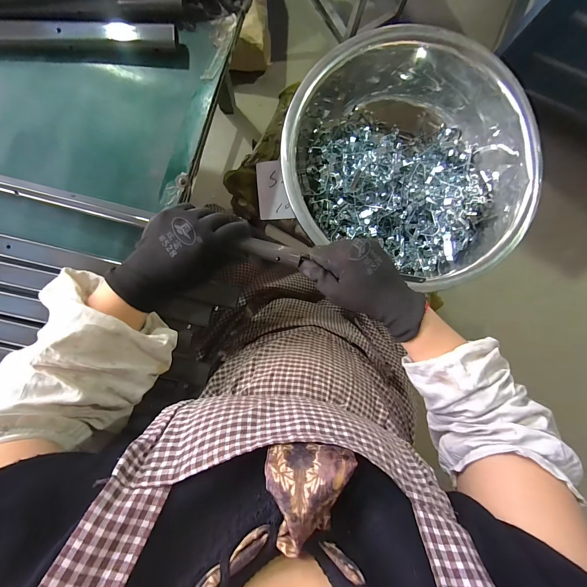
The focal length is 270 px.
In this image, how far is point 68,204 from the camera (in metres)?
0.337

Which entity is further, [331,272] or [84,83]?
[84,83]

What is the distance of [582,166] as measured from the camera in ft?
4.423

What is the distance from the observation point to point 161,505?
0.538ft

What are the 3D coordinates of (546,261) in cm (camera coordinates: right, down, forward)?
(124.5, -15.7, 134.9)

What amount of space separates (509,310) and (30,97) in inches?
79.40

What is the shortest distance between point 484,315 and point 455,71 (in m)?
1.626

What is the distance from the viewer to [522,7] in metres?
0.857

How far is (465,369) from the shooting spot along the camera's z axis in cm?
27.5

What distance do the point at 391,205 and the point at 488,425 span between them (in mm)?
319

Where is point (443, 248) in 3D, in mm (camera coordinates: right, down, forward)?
(240, -71, 439)

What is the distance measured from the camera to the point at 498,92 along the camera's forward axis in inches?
16.32

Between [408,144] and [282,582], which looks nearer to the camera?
[282,582]

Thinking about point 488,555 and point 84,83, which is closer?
point 488,555

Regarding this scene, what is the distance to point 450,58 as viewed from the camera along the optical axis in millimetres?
419

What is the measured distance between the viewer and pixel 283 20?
110.0 centimetres

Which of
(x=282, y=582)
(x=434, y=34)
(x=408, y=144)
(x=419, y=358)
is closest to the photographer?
(x=282, y=582)

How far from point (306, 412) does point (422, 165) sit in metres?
0.427

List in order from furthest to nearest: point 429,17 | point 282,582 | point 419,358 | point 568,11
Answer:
1. point 429,17
2. point 568,11
3. point 419,358
4. point 282,582

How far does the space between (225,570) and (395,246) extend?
17.06 inches

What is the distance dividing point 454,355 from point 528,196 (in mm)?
311

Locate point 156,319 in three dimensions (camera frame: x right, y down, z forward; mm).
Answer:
(-168, 32, 337)

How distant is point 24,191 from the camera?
0.326 meters
